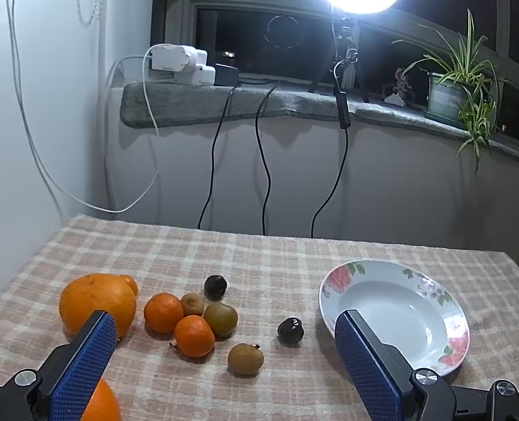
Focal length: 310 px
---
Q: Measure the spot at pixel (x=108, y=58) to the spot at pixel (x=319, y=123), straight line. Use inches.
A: Approx. 16.9 inches.
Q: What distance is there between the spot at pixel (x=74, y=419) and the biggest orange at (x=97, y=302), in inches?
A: Approx. 7.5 inches.
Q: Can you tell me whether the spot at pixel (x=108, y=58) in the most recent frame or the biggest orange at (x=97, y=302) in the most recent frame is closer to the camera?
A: The biggest orange at (x=97, y=302) in the most recent frame.
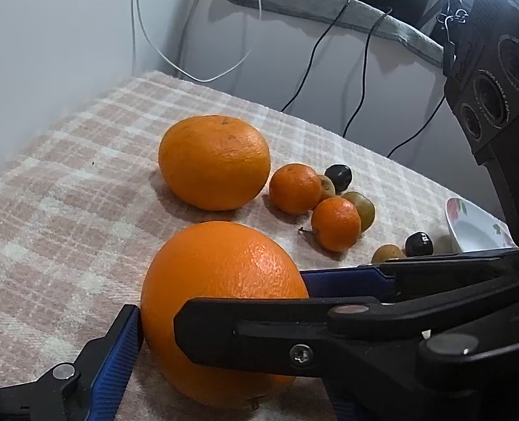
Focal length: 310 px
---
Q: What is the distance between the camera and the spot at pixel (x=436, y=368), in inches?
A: Approx. 1.2 inches.
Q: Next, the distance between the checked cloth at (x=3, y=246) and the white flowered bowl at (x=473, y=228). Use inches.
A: Approx. 17.3 inches.
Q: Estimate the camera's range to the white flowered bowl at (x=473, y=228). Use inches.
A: Approx. 12.3 inches.
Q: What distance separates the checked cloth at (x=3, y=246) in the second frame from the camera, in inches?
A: Approx. 5.0 inches.
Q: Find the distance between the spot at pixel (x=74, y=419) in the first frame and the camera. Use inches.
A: Approx. 2.4 inches.
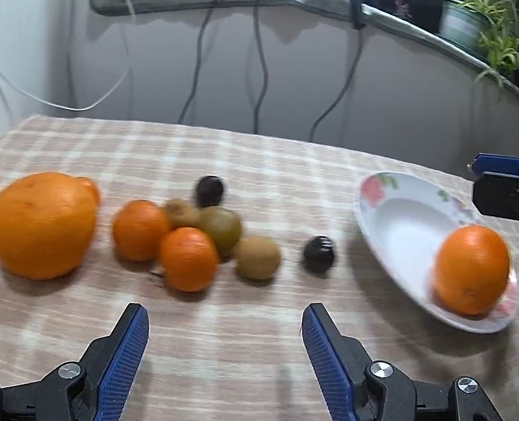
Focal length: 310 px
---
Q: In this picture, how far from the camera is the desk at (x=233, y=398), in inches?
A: Approx. 5.3 inches.
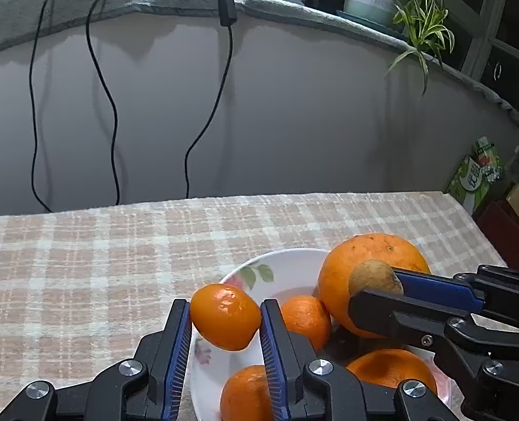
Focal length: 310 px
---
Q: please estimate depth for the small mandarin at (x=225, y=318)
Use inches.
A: Approx. 4.2 inches.
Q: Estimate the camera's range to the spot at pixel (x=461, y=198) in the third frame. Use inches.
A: Approx. 14.7 inches.
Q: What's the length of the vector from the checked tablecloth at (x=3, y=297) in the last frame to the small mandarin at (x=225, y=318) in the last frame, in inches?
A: Approx. 7.0 inches.
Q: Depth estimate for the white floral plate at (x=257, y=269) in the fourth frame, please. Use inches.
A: Approx. 8.2 inches.
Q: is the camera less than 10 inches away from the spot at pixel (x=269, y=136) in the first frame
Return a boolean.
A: False
